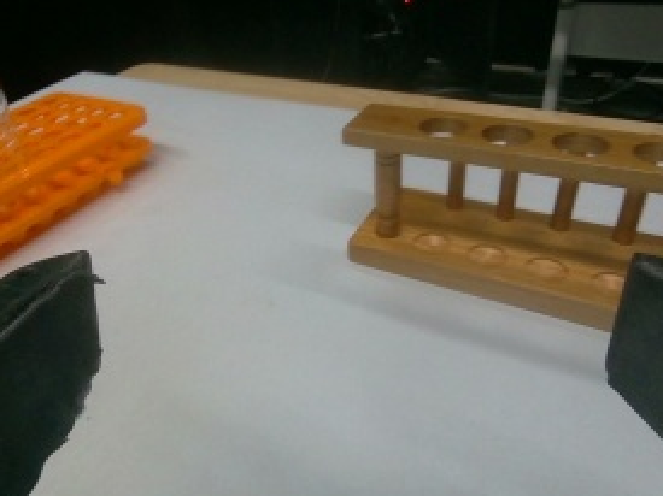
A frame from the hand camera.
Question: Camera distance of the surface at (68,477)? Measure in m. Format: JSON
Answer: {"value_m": 0.211}

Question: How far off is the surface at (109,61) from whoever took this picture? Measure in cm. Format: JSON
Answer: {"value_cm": 142.0}

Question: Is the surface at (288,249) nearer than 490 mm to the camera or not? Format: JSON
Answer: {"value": true}

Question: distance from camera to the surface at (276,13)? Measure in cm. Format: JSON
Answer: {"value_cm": 154.3}

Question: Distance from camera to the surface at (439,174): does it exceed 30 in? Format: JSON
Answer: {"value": false}

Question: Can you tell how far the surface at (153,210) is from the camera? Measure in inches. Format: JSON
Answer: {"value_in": 14.7}

